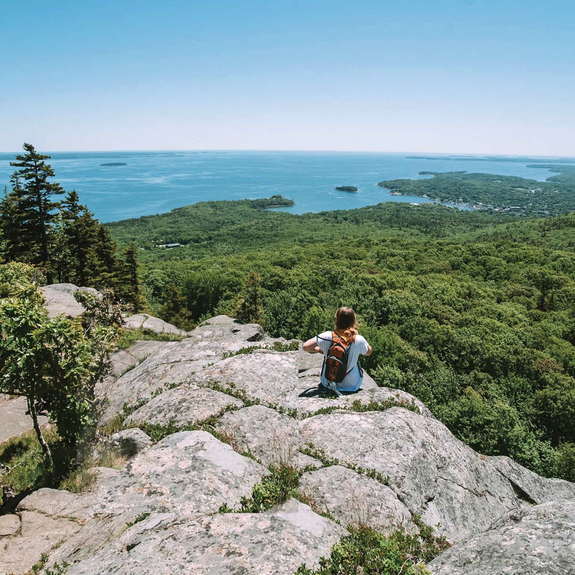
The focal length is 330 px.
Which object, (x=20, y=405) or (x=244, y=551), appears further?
(x=20, y=405)

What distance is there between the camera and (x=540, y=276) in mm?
42969

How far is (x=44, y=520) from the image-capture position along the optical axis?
15.8 ft

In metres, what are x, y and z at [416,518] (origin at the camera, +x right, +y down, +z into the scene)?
(2.23, 3.98, 5.66)

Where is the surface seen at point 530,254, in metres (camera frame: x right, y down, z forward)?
(39.50, -5.33, 53.44)

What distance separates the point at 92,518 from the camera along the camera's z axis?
4797 mm

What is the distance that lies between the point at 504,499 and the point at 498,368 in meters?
19.7

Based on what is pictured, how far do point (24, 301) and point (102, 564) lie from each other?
4430 mm

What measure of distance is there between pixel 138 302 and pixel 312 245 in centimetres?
5066

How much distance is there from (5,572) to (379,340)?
2098cm

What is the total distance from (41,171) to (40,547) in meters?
30.4

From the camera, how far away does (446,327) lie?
27547 mm

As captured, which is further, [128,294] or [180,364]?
[128,294]

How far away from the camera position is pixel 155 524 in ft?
14.2

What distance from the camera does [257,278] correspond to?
2675 centimetres

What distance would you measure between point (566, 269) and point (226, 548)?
59187 mm

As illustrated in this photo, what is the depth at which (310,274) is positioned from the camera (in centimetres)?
4025

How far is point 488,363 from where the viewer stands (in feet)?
81.3

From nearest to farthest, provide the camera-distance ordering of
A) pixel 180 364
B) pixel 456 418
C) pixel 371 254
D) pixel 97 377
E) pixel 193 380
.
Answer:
pixel 97 377 → pixel 193 380 → pixel 180 364 → pixel 456 418 → pixel 371 254

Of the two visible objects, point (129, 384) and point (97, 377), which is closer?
point (97, 377)

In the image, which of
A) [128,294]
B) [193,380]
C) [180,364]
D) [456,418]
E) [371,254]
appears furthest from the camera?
[371,254]

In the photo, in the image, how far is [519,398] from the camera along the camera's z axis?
890 inches

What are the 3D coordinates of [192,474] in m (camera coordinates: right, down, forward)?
(-1.55, 3.05, 5.35)
